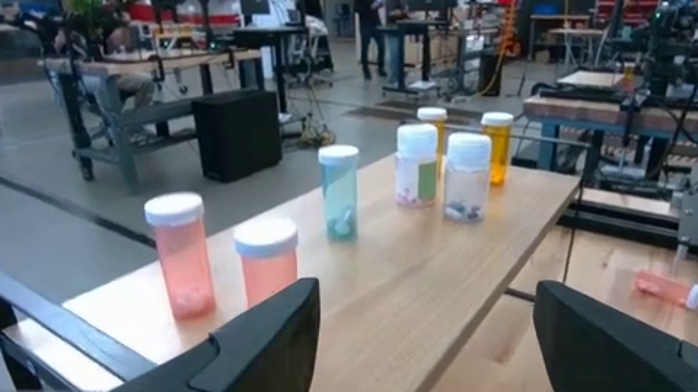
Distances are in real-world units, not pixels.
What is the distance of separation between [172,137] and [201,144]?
29.6cm

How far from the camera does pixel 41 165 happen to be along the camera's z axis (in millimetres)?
3934

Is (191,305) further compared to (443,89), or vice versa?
(443,89)

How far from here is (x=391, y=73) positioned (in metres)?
5.641

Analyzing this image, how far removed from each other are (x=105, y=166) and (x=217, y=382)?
4242 millimetres

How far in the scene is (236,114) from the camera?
3.369 metres

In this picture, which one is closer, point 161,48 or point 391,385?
point 391,385

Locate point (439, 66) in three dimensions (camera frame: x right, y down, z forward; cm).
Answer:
(110.4, -156.8, 572.5)

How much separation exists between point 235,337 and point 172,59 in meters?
3.562

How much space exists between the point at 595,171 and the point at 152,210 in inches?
110.79

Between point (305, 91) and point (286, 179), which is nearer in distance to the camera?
point (286, 179)

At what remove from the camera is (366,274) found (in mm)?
287

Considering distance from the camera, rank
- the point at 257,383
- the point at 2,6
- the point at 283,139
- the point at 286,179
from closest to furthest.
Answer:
1. the point at 257,383
2. the point at 286,179
3. the point at 283,139
4. the point at 2,6

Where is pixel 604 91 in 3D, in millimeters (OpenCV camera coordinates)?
(898, -371, 1599)

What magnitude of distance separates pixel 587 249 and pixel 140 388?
63.8 cm

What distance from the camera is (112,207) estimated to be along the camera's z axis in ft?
9.972

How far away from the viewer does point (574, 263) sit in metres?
0.569

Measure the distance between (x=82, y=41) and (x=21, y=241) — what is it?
145.2 cm

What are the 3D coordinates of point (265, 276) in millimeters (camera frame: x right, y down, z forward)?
(-37, 36, 214)

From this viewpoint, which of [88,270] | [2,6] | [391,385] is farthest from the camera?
[2,6]

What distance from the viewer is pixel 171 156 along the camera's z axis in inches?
157.50

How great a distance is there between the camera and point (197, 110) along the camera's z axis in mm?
3415

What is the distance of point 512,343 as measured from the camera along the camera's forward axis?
0.433 metres
